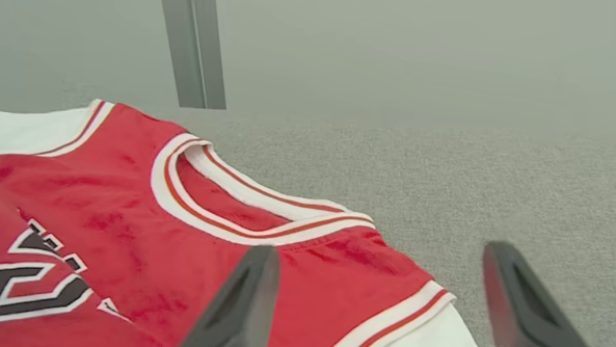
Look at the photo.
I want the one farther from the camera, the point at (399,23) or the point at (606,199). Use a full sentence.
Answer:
Of the point at (399,23) and the point at (606,199), the one with the larger depth is the point at (399,23).
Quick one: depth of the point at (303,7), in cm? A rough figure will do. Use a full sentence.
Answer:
The camera is separated from the point at (303,7) by 73 cm.
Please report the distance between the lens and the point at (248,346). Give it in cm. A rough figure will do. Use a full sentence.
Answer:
The distance between the lens and the point at (248,346) is 9 cm.
